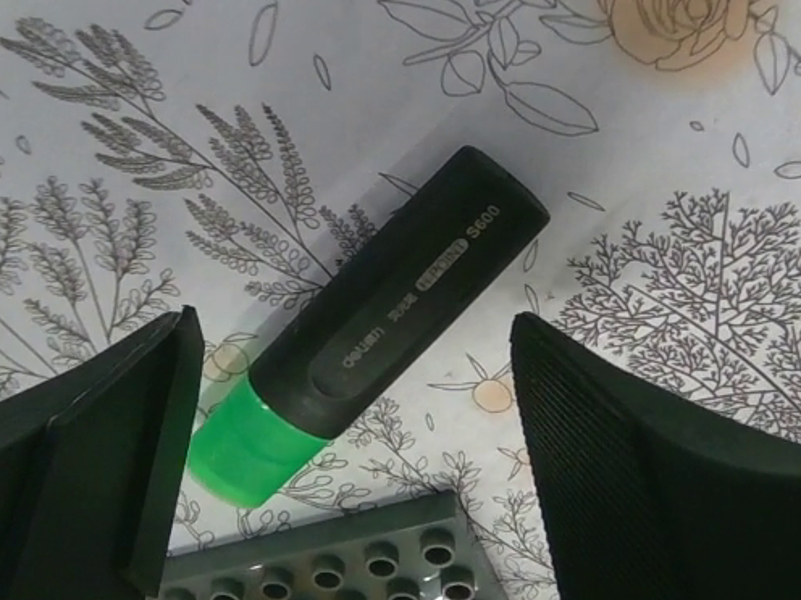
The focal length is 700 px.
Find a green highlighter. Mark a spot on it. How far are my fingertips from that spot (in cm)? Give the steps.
Where the fingertips would meet: pixel (351, 319), depth ~ 14.9 cm
Green highlighter: pixel (402, 289), depth ~ 14.4 cm
Forward = object depth - fingertip depth = 14.4 - 14.9 = -0.5 cm
Right of the fingertips ~ 1.1 cm
Down from the fingertips ~ -0.7 cm
Distance = sqrt(forward**2 + right**2 + down**2) = sqrt((-0.5)**2 + 1.1**2 + (-0.7)**2) = 1.4 cm
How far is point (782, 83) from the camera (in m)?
0.133
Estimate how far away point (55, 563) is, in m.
0.079
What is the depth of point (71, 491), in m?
0.083
